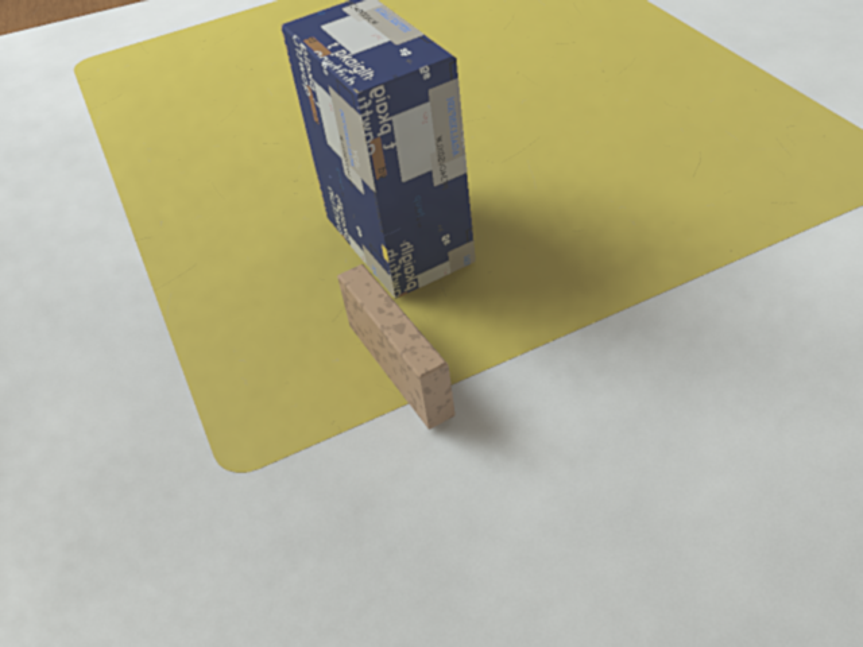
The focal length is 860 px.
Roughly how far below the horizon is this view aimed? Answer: 45 deg
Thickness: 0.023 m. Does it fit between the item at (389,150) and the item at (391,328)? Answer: no
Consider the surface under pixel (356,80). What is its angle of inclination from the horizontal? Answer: 1 deg
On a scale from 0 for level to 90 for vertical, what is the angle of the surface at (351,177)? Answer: 90 deg
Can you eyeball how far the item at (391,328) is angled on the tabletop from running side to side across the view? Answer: 60 deg
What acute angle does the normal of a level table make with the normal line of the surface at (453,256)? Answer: 90 deg
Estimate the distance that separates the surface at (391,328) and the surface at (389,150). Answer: 0.061 m
